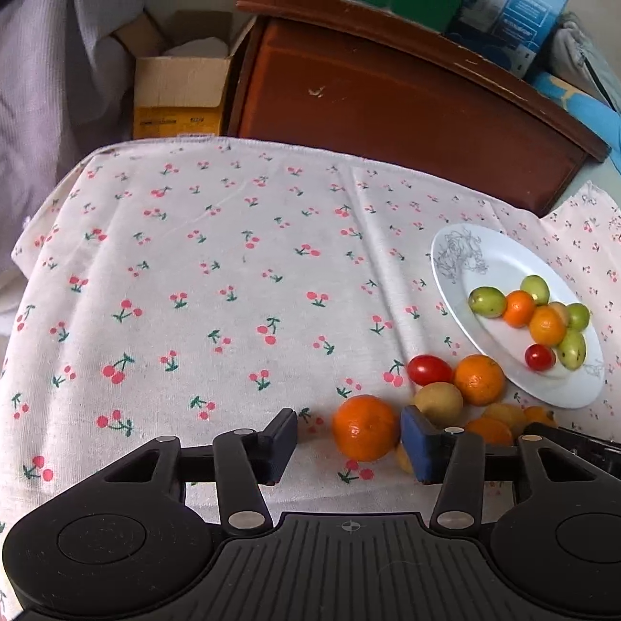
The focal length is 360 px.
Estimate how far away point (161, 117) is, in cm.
36.9
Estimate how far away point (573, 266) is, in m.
0.422
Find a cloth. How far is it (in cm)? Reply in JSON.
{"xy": [209, 285], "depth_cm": 20.4}
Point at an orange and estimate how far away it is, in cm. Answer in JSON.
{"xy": [366, 428], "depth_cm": 15.8}
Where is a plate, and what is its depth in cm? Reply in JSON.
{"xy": [469, 255], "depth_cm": 31.6}
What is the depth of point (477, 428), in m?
0.178
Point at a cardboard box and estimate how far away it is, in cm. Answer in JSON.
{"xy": [177, 91], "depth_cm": 33.7}
